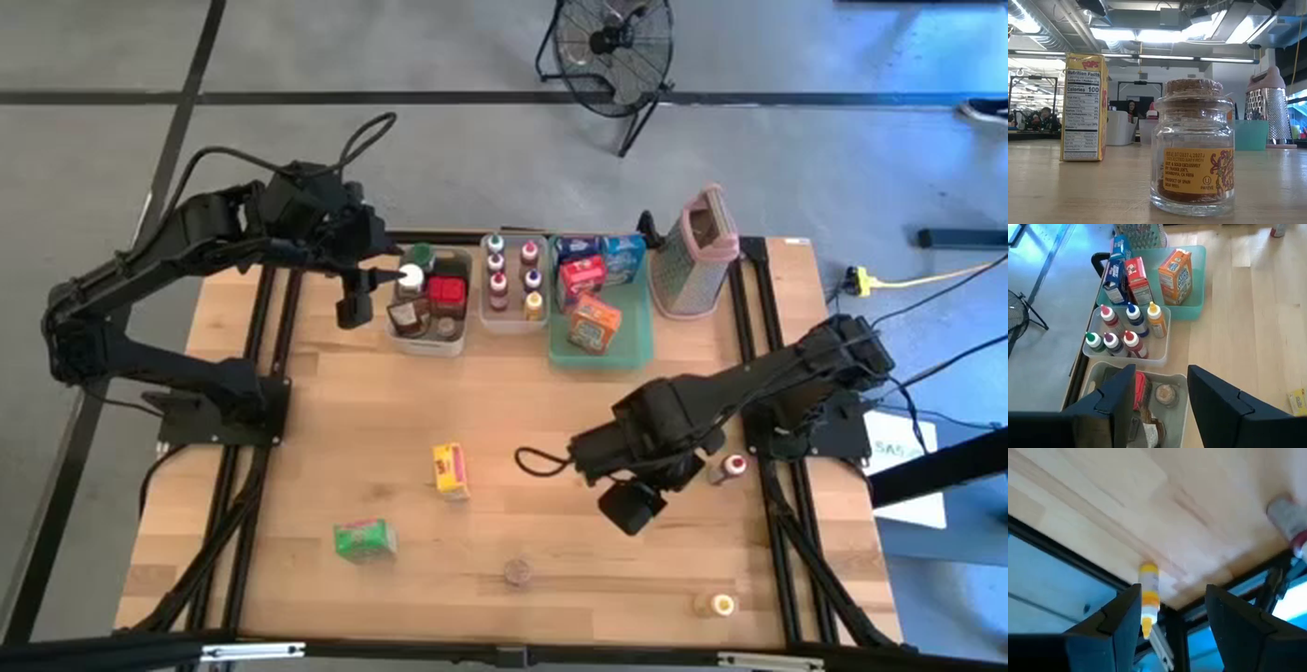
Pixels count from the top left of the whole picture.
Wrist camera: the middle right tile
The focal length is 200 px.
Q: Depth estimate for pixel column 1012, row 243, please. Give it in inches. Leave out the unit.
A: 93.2
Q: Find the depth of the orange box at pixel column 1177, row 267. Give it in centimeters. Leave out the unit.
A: 41.7
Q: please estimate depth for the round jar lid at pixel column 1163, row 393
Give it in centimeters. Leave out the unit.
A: 37.0
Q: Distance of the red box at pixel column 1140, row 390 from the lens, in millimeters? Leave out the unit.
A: 356
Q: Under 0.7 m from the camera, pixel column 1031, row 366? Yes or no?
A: no
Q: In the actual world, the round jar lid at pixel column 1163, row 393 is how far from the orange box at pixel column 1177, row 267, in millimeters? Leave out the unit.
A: 252
